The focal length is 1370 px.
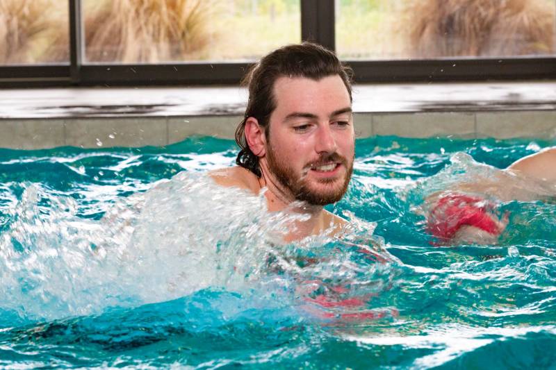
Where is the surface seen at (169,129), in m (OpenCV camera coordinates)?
(-0.71, -0.36, 8.93)

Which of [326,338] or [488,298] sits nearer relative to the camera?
[326,338]

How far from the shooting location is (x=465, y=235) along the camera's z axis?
5.24 metres

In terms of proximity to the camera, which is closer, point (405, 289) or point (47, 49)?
point (405, 289)

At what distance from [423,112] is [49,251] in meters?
5.18

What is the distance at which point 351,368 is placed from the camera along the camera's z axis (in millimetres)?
3279

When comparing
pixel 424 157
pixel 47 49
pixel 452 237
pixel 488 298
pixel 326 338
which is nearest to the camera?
pixel 326 338

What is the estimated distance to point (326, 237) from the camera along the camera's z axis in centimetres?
478

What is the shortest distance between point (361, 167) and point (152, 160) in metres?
1.26

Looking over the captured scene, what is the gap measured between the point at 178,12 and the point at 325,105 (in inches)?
379

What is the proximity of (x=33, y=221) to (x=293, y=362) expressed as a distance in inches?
55.3

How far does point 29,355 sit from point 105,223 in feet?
3.20

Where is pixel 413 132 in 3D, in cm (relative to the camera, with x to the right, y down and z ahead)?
(90, -35, 906)

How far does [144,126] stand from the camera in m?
8.93

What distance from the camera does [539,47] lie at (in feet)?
45.3

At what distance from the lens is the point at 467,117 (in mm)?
9069

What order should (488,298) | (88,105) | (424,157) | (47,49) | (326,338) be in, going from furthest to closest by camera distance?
(47,49), (88,105), (424,157), (488,298), (326,338)

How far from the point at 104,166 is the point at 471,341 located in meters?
4.61

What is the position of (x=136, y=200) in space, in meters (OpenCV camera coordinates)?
(-0.47, 0.05, 4.57)

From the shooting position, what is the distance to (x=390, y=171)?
7683 millimetres

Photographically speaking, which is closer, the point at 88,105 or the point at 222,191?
the point at 222,191

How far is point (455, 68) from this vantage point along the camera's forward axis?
13.8m

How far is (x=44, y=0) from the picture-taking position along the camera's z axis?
543 inches
